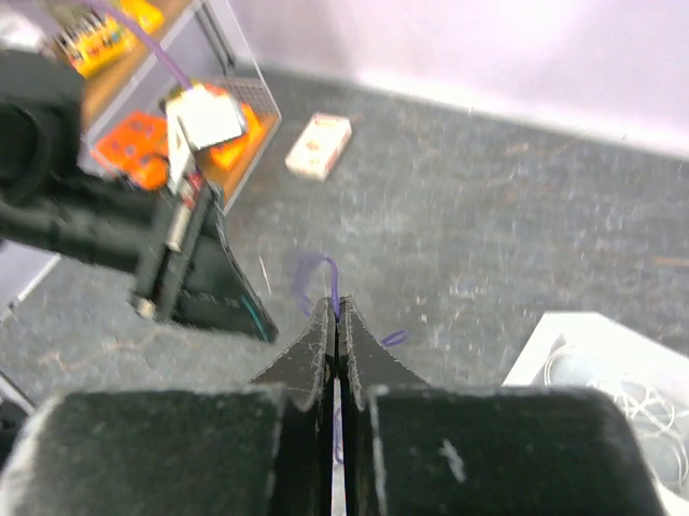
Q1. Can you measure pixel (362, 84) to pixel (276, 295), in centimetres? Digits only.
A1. 43.1

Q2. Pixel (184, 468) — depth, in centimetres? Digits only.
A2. 3.1

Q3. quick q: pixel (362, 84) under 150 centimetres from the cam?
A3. Yes.

